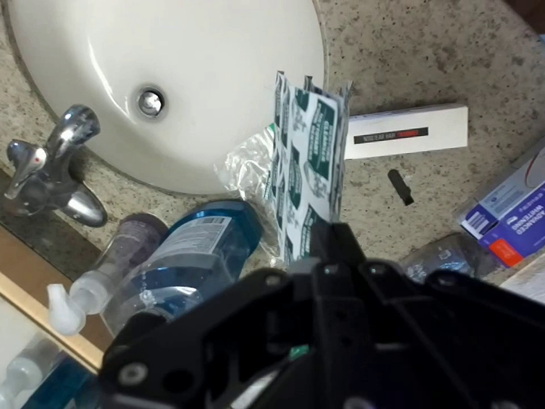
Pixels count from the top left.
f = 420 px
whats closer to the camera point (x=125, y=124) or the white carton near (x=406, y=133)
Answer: The white carton near (x=406, y=133).
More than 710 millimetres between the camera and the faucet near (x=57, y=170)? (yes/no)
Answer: No.
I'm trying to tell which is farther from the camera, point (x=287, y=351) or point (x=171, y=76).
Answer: Point (x=171, y=76).
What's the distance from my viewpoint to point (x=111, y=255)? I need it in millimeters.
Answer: About 470 millimetres.
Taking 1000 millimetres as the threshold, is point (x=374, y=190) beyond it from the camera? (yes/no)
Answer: No.
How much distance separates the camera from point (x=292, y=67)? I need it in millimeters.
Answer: About 480 millimetres.
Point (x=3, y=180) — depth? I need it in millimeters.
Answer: About 538 millimetres.
